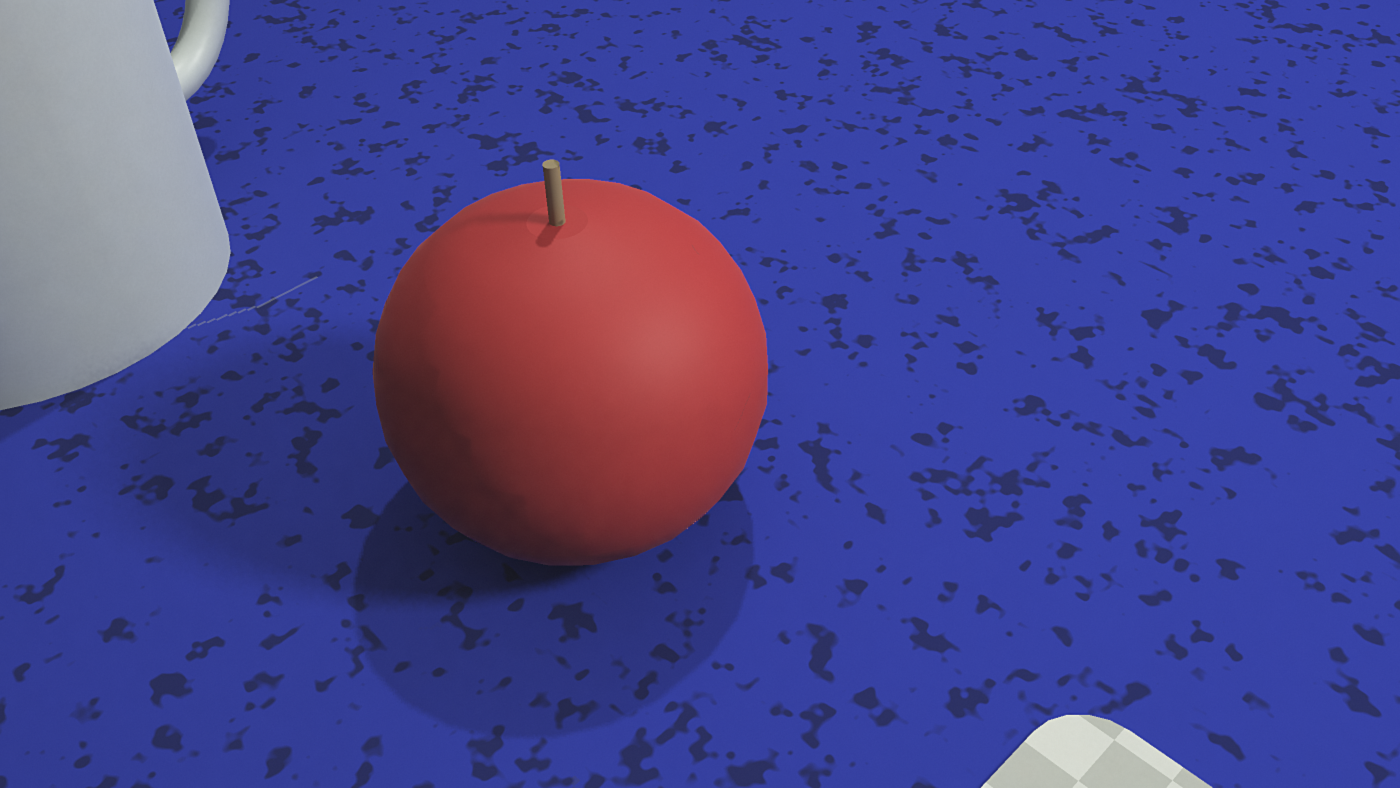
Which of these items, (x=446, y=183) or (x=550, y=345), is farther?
(x=446, y=183)

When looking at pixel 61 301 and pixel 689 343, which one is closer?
pixel 689 343

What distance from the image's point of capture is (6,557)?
226mm

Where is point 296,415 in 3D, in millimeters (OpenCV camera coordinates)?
(-80, 4, 252)

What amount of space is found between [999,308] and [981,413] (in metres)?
0.034

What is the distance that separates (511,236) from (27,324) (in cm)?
11.4

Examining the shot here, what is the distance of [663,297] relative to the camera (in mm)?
189

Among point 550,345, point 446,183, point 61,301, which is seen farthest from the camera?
point 446,183

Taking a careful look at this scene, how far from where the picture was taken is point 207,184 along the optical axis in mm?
280

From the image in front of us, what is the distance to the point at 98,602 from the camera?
0.715ft

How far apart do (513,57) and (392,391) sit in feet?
0.631

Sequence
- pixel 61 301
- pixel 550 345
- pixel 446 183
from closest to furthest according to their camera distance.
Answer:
pixel 550 345
pixel 61 301
pixel 446 183

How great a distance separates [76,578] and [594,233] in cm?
11.2

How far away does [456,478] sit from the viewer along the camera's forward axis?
191 mm

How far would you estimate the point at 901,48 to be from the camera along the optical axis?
362 millimetres

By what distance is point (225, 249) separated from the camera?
0.289 meters

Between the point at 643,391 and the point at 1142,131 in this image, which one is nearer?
the point at 643,391

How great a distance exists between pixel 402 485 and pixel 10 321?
8.2 cm

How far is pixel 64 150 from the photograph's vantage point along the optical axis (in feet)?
0.766

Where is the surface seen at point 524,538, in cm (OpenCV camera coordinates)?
(-2.7, 2.2, 19.6)

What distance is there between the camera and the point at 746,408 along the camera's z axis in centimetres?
20.0

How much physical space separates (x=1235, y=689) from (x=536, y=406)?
11.8cm

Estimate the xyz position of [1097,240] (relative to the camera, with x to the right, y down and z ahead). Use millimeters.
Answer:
(91, -35, 291)
